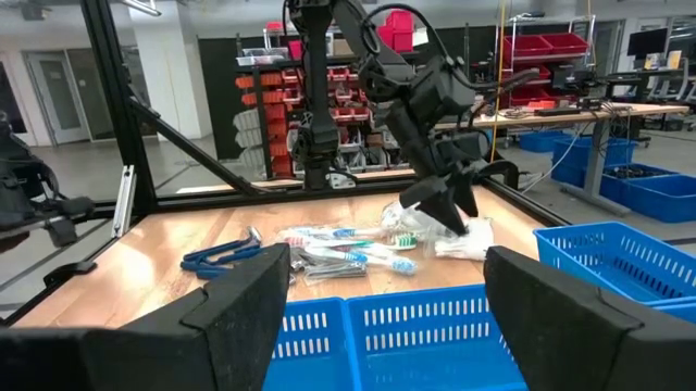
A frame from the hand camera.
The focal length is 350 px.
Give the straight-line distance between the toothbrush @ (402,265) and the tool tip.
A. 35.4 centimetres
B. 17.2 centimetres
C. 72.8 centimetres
A.
